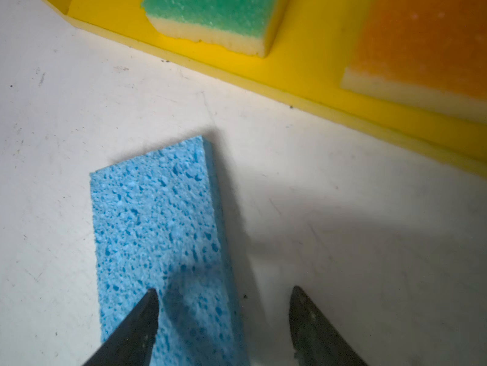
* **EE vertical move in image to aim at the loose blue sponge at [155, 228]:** Up.
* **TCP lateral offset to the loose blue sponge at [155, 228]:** Left 3.5 cm.
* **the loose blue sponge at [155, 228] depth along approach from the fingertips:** 2.4 cm.
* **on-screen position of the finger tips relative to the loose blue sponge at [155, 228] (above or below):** Below.
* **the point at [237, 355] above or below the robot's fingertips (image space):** Below.
